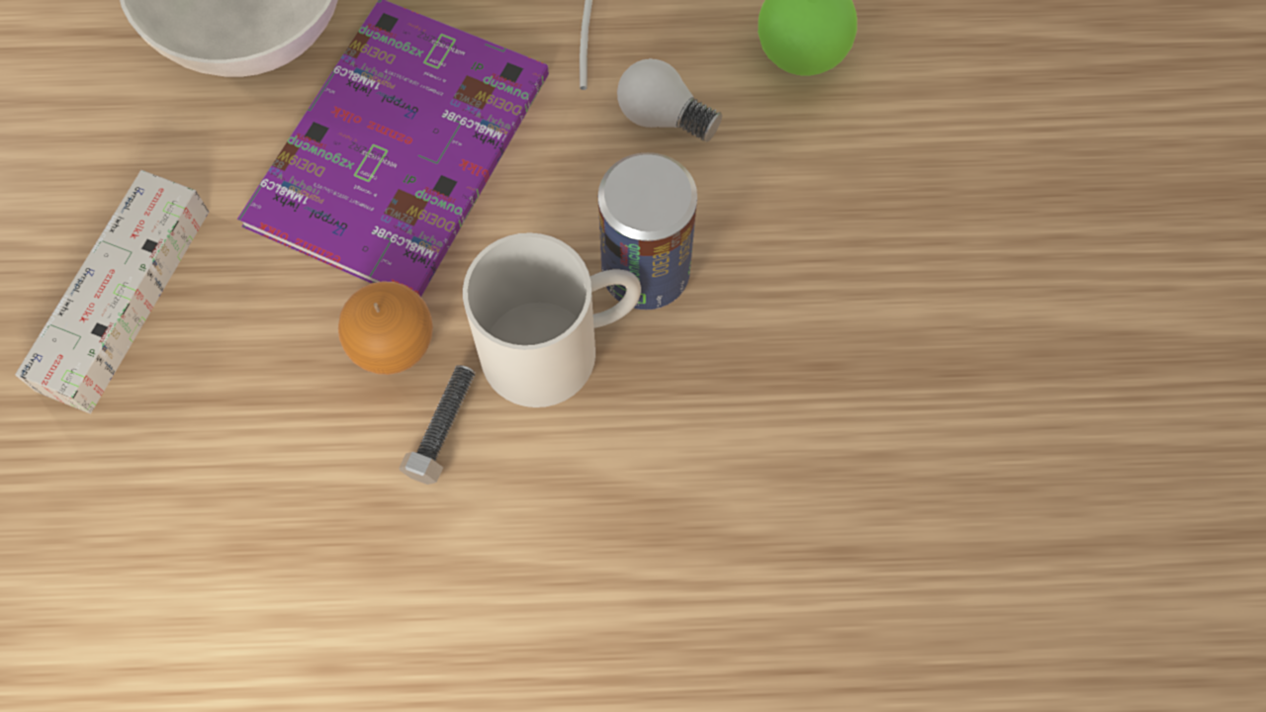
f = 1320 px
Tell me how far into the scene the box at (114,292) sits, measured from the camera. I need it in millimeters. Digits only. 941
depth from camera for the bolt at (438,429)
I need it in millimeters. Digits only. 921
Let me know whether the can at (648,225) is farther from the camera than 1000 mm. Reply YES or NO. NO
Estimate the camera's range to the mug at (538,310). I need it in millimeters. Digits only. 971
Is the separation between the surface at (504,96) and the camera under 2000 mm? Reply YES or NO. YES
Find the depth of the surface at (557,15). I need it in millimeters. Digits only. 1073
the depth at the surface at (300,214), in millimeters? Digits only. 990
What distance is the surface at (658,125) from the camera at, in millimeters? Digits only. 1010
